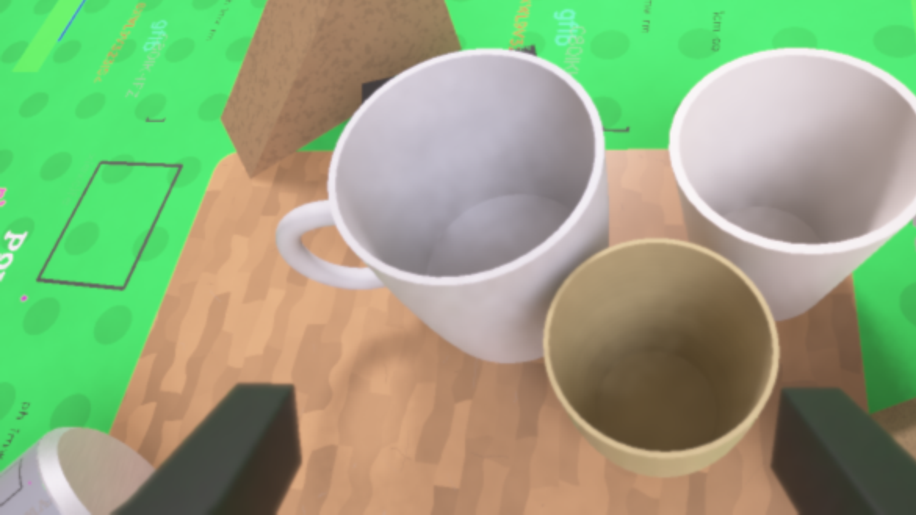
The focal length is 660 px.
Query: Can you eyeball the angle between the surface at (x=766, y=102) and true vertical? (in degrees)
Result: 8°.
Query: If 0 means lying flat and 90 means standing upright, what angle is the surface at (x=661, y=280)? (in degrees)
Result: 87°.
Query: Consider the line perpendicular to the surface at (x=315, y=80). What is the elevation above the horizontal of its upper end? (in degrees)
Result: 0°.
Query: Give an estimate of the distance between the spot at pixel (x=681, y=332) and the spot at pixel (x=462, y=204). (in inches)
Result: 4.9 in.
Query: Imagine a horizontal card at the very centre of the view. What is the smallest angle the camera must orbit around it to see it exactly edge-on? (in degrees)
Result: 59°.
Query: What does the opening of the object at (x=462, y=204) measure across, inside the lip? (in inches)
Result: 3.7 in.
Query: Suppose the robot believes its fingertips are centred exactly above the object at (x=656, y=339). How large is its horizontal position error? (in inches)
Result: 2.0 in.
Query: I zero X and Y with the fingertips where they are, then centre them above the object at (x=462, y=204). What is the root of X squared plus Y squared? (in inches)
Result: 4.6 in.
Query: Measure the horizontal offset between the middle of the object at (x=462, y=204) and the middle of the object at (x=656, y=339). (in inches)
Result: 3.6 in.
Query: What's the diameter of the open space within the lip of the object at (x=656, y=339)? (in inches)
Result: 2.6 in.
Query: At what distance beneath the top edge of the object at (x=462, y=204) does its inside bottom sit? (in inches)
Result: 3.7 in.
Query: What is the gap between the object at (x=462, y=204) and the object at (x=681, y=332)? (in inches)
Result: 0.3 in.
